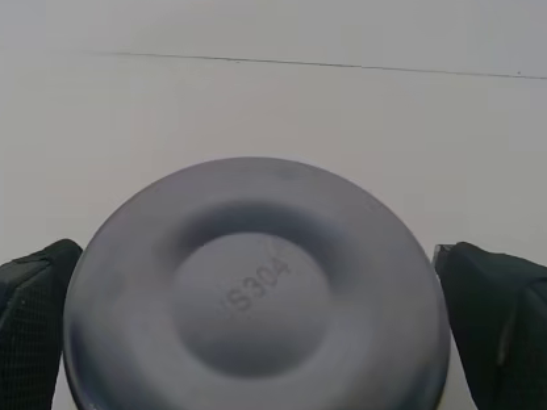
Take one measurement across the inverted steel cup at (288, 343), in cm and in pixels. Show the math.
True size ≈ 5.2 cm
Endpoints: (65, 343), (449, 343)
Size in the image = 449 - 65 = 384 px
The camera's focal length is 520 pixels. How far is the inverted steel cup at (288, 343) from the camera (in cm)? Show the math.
Distance = focal length · true size / size in the image = 520 · 5.2 / 384 = 7.0 cm
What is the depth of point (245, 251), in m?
0.07
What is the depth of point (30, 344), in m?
0.07
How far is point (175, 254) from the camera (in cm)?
7.2
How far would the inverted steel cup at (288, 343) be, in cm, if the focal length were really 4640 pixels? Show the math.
Distance = focal length · true size / size in the image = 4640 · 5.2 / 384 = 62.8 cm
